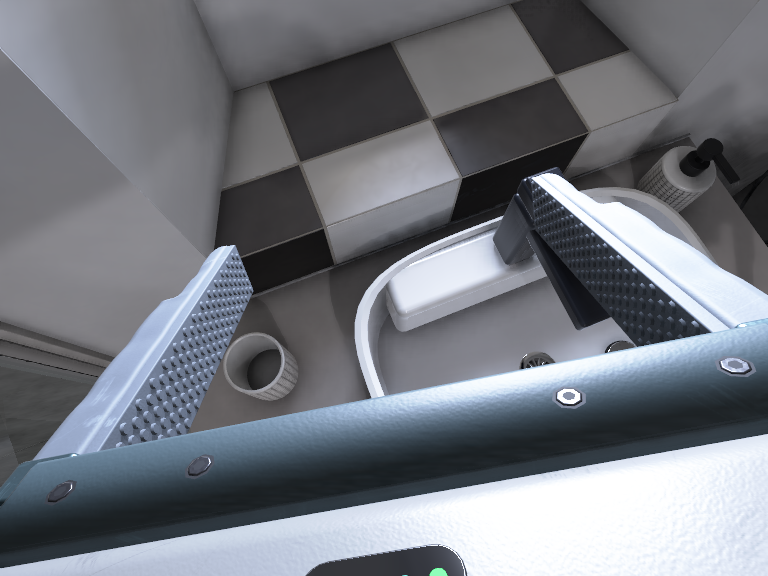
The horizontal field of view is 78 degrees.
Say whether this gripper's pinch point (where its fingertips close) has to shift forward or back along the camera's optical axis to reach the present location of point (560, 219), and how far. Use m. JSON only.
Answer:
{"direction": "back", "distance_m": 0.038}

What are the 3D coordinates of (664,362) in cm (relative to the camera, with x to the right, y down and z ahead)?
(4.3, 1.1, 7.3)

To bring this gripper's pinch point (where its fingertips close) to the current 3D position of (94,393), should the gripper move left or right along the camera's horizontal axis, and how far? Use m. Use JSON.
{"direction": "left", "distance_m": 0.076}

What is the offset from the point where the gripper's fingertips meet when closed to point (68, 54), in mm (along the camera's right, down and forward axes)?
(-221, -141, 123)

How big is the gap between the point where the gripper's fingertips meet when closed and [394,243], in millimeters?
549

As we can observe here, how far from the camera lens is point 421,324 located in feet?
2.171

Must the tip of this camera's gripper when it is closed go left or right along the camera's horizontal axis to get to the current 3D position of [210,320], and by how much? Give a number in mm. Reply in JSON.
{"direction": "left", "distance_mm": 62}

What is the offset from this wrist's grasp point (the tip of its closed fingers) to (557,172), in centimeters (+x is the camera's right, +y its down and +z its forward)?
(17.1, -9.2, 26.0)

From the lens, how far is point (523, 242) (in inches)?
20.81

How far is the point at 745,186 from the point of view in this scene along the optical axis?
1401 millimetres

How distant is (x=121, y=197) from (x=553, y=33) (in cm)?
64.5

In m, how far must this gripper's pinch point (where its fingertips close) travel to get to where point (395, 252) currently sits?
0.548

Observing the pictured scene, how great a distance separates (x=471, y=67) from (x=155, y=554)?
2.436 feet

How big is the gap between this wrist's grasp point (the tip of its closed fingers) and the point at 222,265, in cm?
6.9

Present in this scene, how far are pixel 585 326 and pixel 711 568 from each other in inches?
17.79

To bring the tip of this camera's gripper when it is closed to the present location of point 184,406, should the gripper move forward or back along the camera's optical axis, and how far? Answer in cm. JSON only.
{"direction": "back", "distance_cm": 6.7}

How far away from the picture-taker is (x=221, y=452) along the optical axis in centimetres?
7.7

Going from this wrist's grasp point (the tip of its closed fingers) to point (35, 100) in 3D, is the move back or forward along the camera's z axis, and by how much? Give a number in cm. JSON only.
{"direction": "forward", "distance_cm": 10.1}

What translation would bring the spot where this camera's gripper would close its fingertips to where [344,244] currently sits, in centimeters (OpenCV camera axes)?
(-5.8, -4.1, 47.7)

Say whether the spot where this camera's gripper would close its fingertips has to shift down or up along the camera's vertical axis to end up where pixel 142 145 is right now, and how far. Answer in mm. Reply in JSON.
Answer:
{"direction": "up", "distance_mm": 107}
